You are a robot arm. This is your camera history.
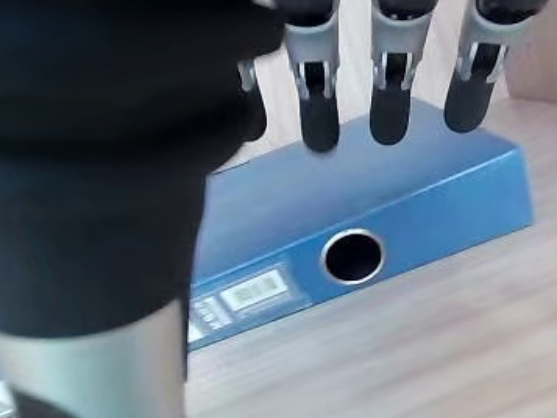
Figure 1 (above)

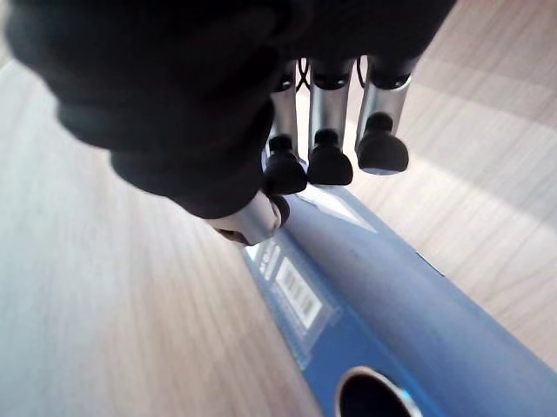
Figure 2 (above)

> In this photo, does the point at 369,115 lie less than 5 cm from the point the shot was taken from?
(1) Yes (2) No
(2)
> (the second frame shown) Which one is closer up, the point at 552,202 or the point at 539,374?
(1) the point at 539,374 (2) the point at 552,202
(1)
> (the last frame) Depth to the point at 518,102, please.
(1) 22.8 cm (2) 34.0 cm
(1)
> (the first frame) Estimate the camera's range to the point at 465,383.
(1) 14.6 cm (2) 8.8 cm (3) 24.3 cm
(1)
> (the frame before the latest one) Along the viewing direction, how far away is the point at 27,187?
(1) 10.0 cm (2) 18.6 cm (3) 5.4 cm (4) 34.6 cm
(3)
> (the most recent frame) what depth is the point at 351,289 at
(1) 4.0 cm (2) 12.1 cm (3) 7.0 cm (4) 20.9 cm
(2)
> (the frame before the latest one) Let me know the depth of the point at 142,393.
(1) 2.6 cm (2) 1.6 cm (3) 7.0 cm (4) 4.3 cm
(3)
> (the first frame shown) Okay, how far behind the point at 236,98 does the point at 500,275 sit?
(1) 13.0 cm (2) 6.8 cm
(1)
